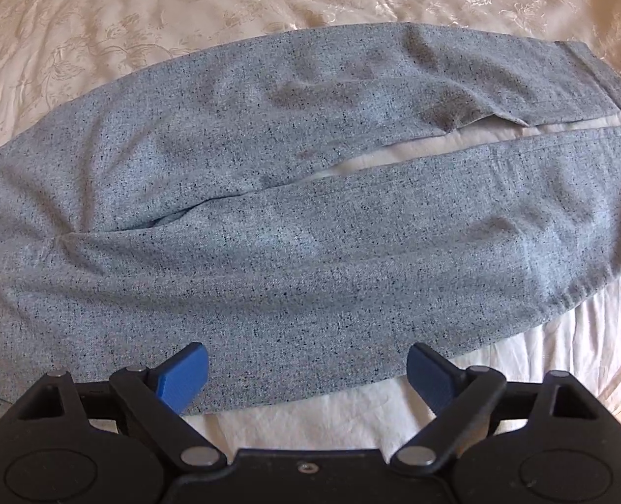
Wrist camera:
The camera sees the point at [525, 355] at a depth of 25.1cm.
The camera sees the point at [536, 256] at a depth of 26.3cm.
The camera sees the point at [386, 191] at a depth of 29.5cm.
